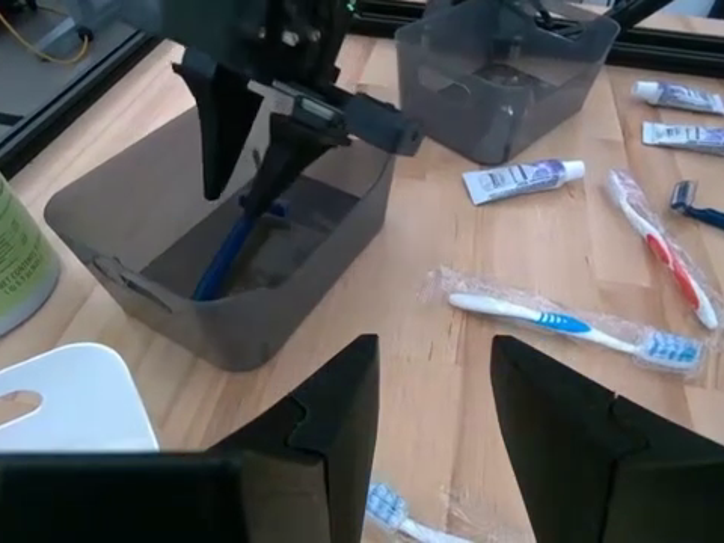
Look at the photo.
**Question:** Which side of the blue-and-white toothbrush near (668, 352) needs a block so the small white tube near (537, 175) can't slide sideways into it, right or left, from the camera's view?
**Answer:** left

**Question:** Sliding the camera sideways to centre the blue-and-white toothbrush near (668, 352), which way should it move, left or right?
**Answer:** right

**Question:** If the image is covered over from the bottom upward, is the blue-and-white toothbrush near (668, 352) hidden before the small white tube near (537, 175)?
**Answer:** yes

